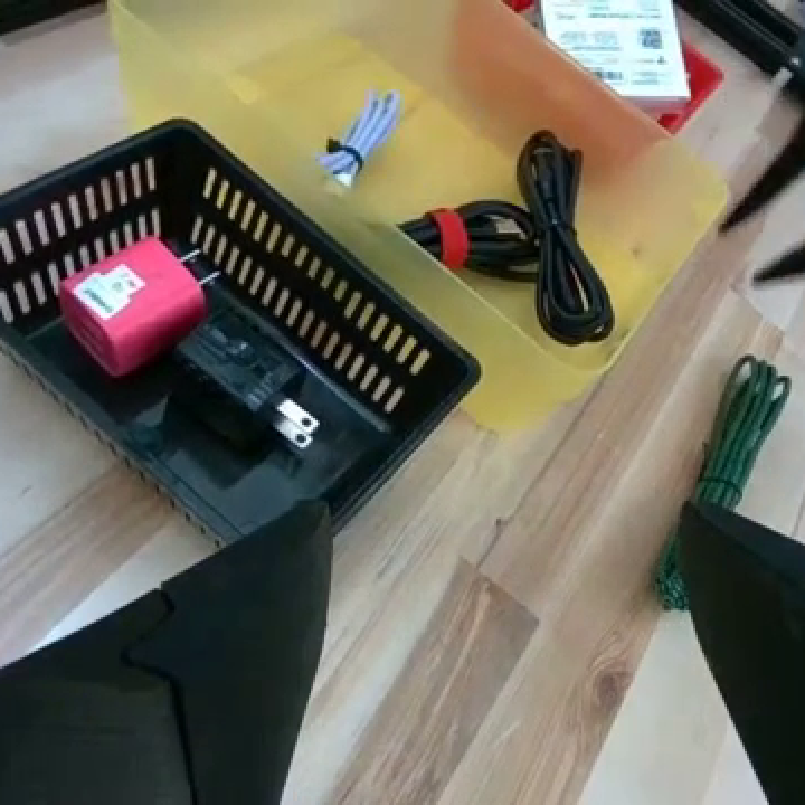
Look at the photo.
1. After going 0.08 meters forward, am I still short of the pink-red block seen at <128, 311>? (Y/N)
Y
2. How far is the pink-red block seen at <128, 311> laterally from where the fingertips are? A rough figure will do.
Around 0.12 meters left.
